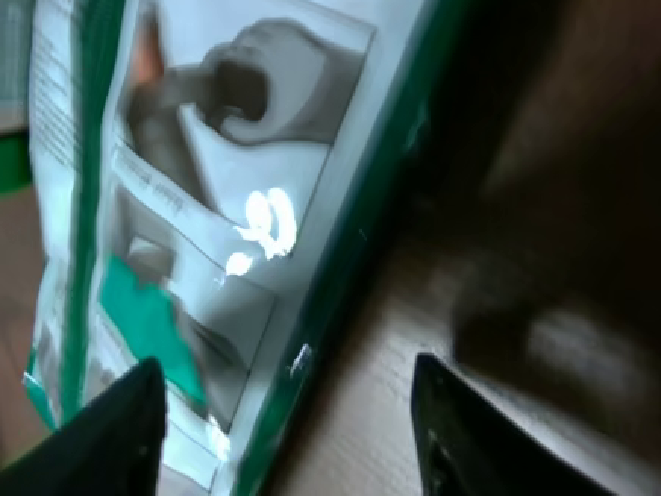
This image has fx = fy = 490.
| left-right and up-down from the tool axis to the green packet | 1 centimetre left, 6 centimetres up |
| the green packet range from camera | 8 centimetres |
